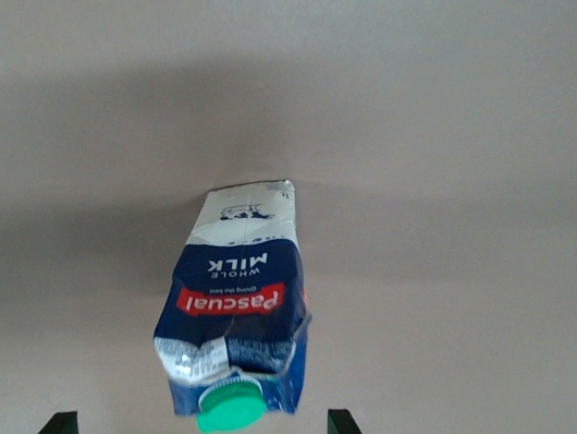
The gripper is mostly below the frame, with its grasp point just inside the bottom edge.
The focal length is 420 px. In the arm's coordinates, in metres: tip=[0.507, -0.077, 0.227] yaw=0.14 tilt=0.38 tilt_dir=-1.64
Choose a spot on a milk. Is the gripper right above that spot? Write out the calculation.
Milk: pixel (234, 315)
Spot straight below the gripper: (212, 361)
Gap right in the picture ≈ 0.008 m
Gap up in the picture ≈ 0.010 m
Picture right, in the arm's axes = (cos(yaw), sin(yaw)) = (cos(0.14), sin(0.14)) = (0.990, 0.140)
Picture up, in the arm's axes = (-sin(yaw), cos(yaw)) = (-0.140, 0.990)
Move = gap right × picture right + gap up × picture up = 0.008 × (0.990, 0.140) + 0.010 × (-0.140, 0.990) = (0.007, 0.011) m
New position = tip + move = (0.507, -0.077) + (0.007, 0.011) = (0.514, -0.066) m
Length of the move = √(0.007² + 0.011²) = 0.013 m
Lined up (within 0.02 m)? 0.013 < 0.02, so yes
